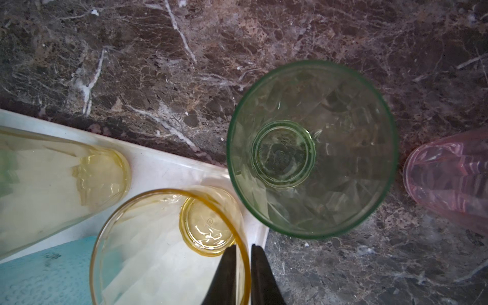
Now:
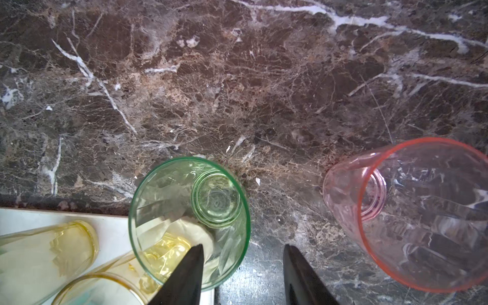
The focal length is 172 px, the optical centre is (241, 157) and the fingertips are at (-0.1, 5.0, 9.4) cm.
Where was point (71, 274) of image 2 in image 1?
[94, 206]
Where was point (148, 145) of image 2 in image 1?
[207, 78]
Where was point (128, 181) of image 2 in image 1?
[176, 116]
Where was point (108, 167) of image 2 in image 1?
[156, 95]
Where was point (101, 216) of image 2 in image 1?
[140, 149]
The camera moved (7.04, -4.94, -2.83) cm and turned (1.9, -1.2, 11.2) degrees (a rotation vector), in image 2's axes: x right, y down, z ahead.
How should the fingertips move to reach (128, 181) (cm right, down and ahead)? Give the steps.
Same point in image 1: (176, 116)
Lens distortion: small
With the camera's turn undone = (176, 116) rotated by (-1.9, 1.2, -11.2) degrees = (174, 135)
Disparity in x = 174 − 128 = 46 px
Pixels from centre = 174 − 241 = -67 px
Depth = (focal length × move right − pixels from centre × move ahead) ÷ disparity = (172 × 7.04 − (-67) × (-2.83)) ÷ 46 = (1210.88 − 189.61) ÷ 46 = 1021.27 ÷ 46 = 22.2 cm
Right of the camera ≈ -14.7 cm
Down from the camera ≈ 2.9 cm
From the fingertips = (right, down, depth) − fingertips = (-14.7, 2.9, 22.2) − (-0.1, 5.0, 9.4) = (-14.6, -2.1, 12.8) cm
Is that point where the fingertips would close? no
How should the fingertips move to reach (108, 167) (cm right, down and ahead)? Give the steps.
Same point in image 1: (156, 95)
Lens distortion: small, but non-square pixels can throw off triangulation
Depth by eye ≈ 21.8 cm
Right of the camera ≈ -16.9 cm
Down from the camera ≈ 1.1 cm
From the fingertips = (right, down, depth) − fingertips = (-16.9, 1.1, 21.8) − (-0.1, 5.0, 9.4) = (-16.8, -3.9, 12.4) cm
Is that point where the fingertips would close? no
